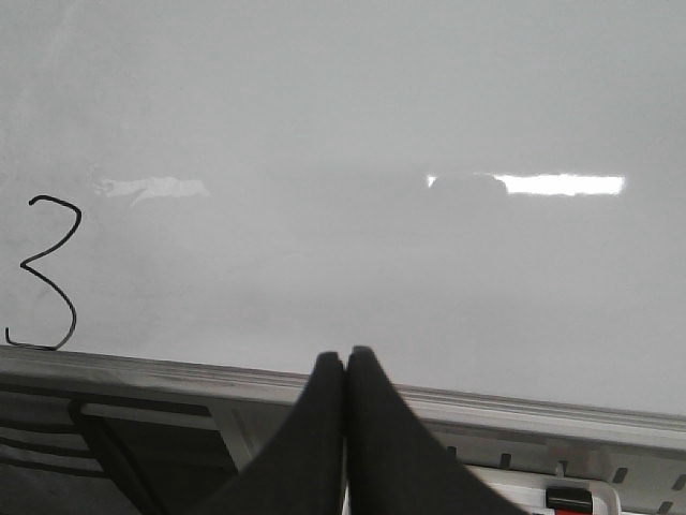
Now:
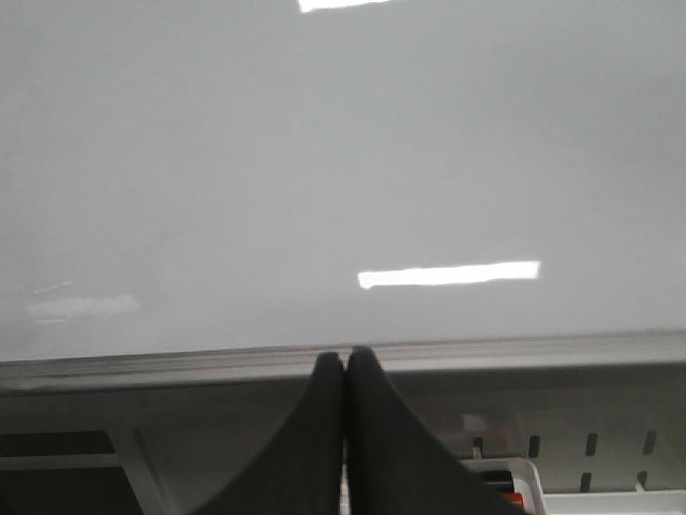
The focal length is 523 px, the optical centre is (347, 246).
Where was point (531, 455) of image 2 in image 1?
[615, 481]
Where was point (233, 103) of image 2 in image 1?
[347, 126]
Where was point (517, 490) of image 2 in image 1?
[594, 506]
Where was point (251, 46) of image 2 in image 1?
[371, 62]
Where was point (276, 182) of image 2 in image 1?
[387, 218]
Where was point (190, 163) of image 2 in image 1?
[298, 187]
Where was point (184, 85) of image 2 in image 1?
[296, 101]
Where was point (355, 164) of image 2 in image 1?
[476, 208]
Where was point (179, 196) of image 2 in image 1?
[285, 220]
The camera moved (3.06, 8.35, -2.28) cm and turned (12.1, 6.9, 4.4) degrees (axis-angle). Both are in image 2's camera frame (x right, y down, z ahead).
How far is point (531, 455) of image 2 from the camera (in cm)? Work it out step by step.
In image 1: (615, 481)
Lens distortion: small
Without the rotation = (615, 481) rotated by (-12.1, -6.9, -4.4) degrees = (589, 589)
Shift in y = 589 - 455 = 134 px
Pixels from centre = 589 - 246 = 343 px
Depth = (focal length × move down - pixels from centre × move ahead) / shift = (523 × 8.35 - 343 × (-2.28)) / 134 = (4367.05 - (-782.04)) / 134 = 5149.09 / 134 = 38.4 cm
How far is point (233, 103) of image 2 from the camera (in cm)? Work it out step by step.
In image 1: (347, 126)
Lens distortion: small
Without the rotation = (347, 126) rotated by (-12.1, -6.9, -4.4) degrees = (279, 241)
Shift in y = 241 - 103 = 138 px
Pixels from centre = 241 - 246 = -5 px
Depth = (focal length × move down - pixels from centre × move ahead) / shift = (523 × 8.35 - (-5) × (-2.28)) / 138 = (4367.05 - 11.4) / 138 = 4355.65 / 138 = 31.6 cm
